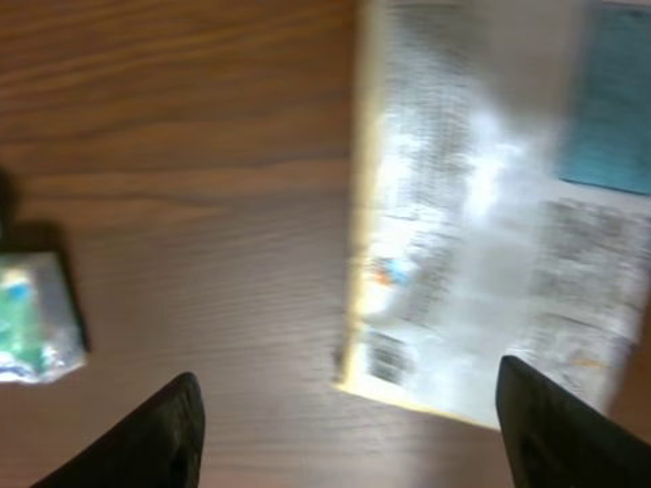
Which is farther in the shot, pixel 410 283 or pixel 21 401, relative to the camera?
pixel 21 401

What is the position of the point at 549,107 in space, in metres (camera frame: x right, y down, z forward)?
(0.076, -0.046, 0.145)

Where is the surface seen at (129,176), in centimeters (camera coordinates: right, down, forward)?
(-10.5, -3.6, 23.8)

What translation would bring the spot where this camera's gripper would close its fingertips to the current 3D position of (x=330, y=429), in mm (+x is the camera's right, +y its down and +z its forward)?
(1, 80, 177)

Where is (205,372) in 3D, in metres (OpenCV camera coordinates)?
(-0.073, 0.078, 0.270)

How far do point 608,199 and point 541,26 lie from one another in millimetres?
61

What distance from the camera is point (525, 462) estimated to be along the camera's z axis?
8.2 cm

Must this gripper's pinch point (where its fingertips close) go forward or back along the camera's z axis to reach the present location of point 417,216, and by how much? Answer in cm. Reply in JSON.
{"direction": "forward", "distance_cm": 8.9}

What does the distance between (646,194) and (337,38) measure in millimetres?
144

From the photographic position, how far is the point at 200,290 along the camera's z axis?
254 millimetres

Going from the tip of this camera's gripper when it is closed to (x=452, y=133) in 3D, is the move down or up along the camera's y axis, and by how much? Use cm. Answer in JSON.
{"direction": "up", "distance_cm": 7.6}

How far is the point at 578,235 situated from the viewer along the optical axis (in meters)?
0.15

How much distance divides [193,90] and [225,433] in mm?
207

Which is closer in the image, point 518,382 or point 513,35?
point 518,382

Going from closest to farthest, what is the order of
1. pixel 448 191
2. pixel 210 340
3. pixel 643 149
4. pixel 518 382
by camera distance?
pixel 518 382, pixel 643 149, pixel 448 191, pixel 210 340

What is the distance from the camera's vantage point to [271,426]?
0.906ft

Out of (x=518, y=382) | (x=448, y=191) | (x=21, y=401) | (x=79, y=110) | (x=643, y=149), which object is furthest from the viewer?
(x=21, y=401)

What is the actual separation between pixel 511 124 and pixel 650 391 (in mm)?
188

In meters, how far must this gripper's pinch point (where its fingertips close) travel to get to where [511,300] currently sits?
0.10

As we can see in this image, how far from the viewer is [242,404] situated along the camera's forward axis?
10.78 inches

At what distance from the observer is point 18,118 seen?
0.776ft

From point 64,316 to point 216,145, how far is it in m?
0.14

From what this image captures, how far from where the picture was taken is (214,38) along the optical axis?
212 mm

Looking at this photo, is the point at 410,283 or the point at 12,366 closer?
the point at 410,283

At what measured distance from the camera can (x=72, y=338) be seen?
264 millimetres

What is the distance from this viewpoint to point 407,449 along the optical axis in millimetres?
269

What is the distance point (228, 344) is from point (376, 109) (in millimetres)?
163
